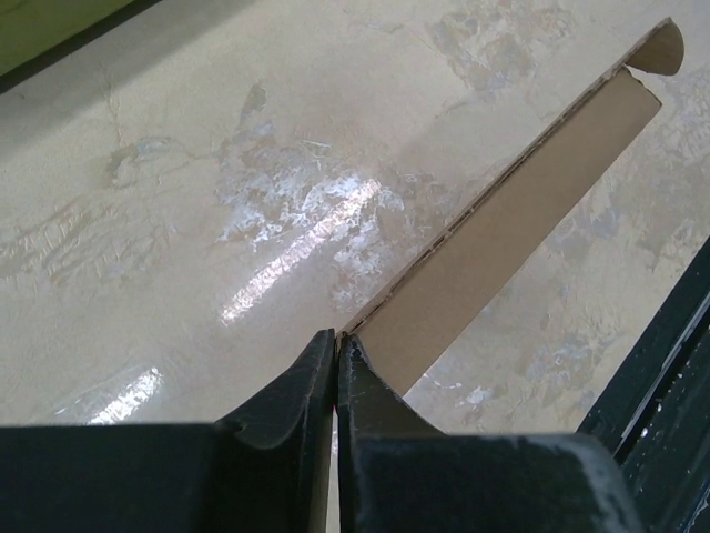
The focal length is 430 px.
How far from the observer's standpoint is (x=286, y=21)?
12.66 inches

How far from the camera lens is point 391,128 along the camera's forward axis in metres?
0.324

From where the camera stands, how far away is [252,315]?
27.3 centimetres

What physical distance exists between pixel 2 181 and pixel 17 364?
109 mm

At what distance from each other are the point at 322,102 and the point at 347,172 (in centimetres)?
5.6

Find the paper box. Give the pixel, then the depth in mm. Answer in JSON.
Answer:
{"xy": [509, 210], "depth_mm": 176}

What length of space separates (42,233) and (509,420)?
0.322 metres

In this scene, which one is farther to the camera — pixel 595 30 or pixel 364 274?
pixel 595 30

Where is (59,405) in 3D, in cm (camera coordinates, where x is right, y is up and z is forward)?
(-16.9, -7.6, 23.9)

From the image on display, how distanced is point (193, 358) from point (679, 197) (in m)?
0.415

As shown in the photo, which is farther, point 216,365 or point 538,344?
point 538,344

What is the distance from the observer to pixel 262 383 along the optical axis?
267mm

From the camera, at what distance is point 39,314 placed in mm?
246

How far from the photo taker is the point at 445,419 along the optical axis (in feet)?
0.946

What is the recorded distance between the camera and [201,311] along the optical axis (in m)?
0.267

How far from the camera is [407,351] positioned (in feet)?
0.501

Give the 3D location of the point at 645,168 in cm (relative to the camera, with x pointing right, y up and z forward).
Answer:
(24.7, 8.9, 37.4)

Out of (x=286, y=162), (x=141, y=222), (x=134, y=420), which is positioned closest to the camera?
(x=134, y=420)
